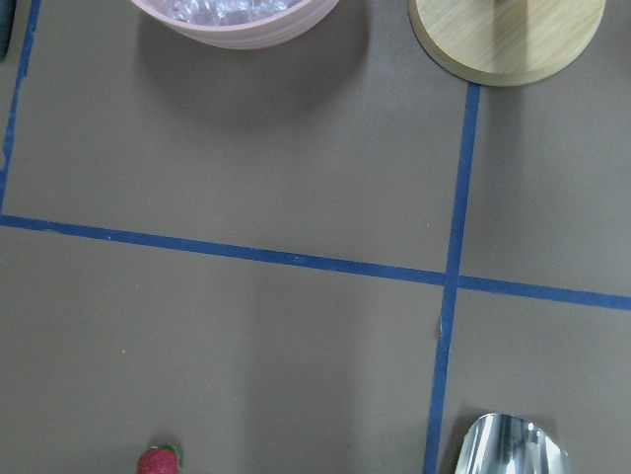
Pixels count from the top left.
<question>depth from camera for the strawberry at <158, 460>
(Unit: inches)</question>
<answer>Approximately 13.9 inches</answer>
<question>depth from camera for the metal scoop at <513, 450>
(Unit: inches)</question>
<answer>Approximately 12.9 inches</answer>
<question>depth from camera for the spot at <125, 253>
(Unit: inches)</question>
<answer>Approximately 15.4 inches</answer>
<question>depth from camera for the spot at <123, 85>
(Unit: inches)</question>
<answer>Approximately 15.9 inches</answer>
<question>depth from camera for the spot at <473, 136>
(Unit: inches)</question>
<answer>Approximately 14.3 inches</answer>
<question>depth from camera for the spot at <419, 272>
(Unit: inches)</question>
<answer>Approximately 14.2 inches</answer>
